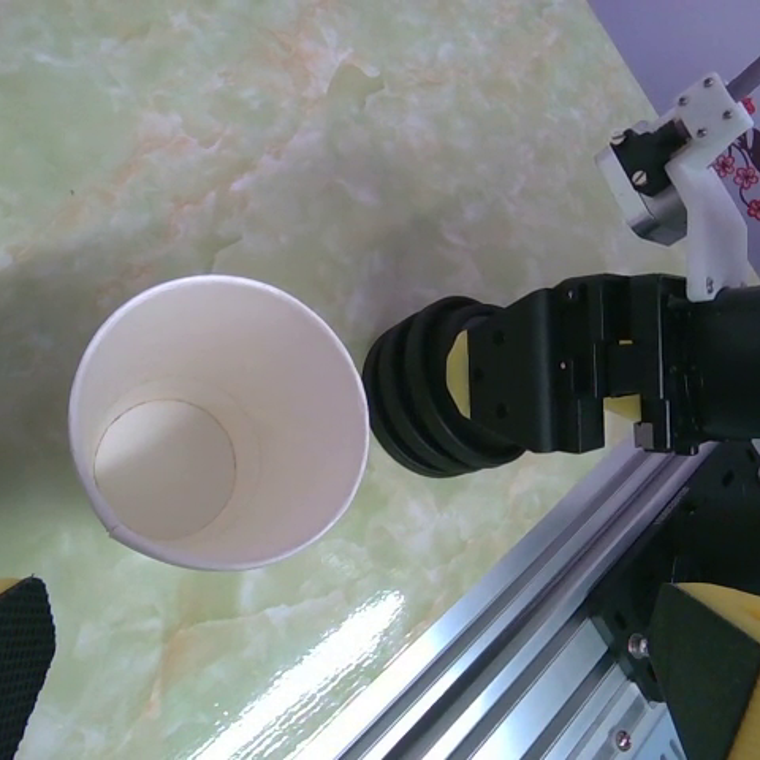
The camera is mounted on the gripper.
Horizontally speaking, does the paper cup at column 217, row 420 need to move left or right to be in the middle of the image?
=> right
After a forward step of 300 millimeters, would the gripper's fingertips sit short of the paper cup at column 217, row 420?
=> No.
